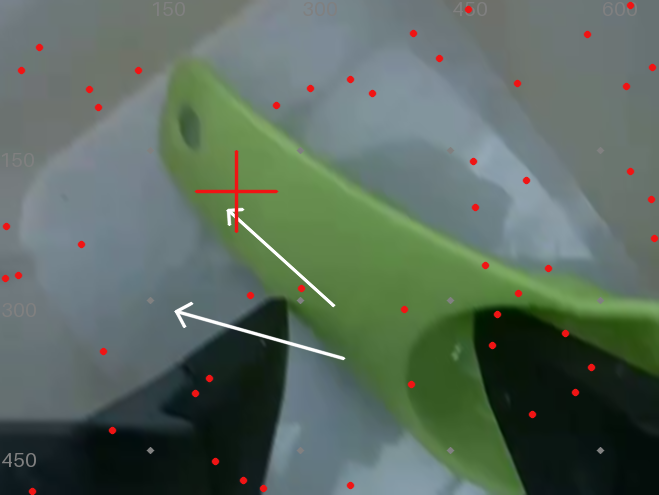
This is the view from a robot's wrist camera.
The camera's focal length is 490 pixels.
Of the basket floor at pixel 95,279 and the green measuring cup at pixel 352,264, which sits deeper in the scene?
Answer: The basket floor.
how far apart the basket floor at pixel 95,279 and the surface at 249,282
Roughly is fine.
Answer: 0.04 meters.
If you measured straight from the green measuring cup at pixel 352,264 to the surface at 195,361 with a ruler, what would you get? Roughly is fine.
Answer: 0.04 meters.
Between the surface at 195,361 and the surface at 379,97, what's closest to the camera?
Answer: The surface at 195,361.
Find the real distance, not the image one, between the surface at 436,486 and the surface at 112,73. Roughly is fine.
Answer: 0.13 meters.
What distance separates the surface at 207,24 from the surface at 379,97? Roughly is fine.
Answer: 0.05 meters.
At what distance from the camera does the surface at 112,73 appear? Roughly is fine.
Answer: 0.11 meters.
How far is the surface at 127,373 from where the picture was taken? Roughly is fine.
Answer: 0.12 meters.
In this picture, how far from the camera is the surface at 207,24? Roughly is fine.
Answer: 0.12 meters.
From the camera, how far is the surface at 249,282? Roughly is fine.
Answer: 0.12 meters.
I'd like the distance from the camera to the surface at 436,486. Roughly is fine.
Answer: 0.12 meters.
